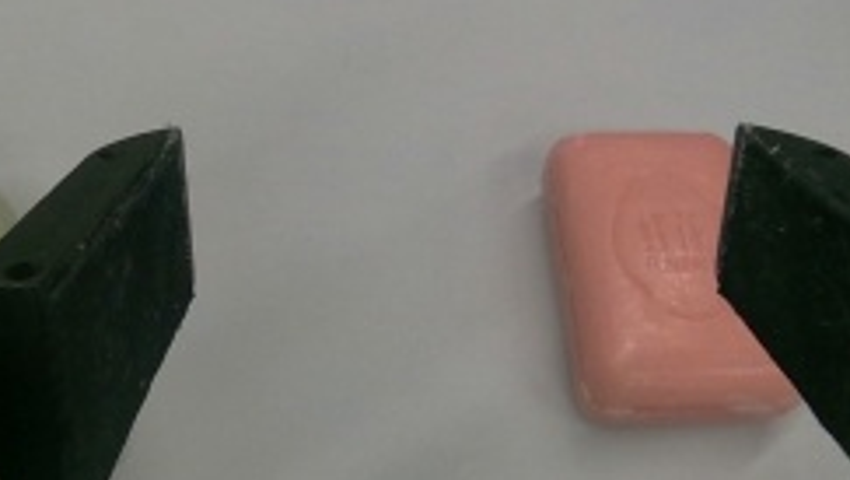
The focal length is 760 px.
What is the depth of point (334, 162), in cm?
24.1
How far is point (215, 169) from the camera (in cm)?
23.9
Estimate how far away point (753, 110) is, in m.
0.25
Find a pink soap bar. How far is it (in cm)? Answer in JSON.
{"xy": [673, 366], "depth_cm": 17.5}
